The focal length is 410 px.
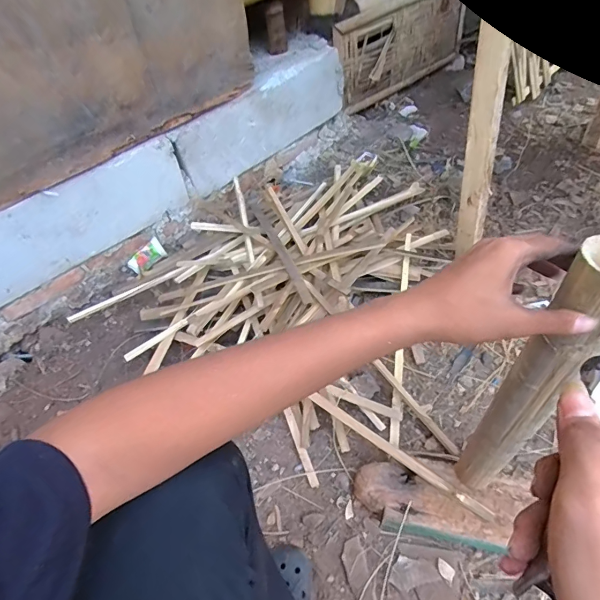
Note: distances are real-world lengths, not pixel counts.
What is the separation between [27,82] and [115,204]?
1.013 ft

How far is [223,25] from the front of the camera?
0.984 m

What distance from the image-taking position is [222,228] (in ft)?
3.669

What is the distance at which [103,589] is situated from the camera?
26.6 cm

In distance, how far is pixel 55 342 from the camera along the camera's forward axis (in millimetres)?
1004

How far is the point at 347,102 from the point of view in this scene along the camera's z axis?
1.461 metres

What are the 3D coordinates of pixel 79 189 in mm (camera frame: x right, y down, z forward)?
(-501, -251, 942)

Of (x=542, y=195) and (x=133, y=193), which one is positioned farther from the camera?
(x=542, y=195)

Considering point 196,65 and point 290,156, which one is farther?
point 290,156

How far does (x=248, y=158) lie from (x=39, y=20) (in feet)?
1.898

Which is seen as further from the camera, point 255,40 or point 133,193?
point 255,40

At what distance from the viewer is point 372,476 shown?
0.718 m

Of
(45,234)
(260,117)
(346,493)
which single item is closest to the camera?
(346,493)

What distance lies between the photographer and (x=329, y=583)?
2.138 ft

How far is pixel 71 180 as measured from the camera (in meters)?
0.921

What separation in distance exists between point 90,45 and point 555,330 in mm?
947

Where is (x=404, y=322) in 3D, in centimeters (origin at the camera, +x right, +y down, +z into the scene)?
(7.6, 1.6, 30.0)

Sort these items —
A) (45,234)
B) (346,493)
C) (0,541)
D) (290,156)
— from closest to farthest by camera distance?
(0,541)
(346,493)
(45,234)
(290,156)

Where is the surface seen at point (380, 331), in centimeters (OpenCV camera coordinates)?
(5.8, 2.3, 29.8)

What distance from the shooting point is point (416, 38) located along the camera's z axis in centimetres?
151.2

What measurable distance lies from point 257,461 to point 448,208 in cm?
86.4

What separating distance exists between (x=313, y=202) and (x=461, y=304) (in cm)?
83.6

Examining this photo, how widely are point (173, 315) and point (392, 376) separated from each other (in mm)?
509
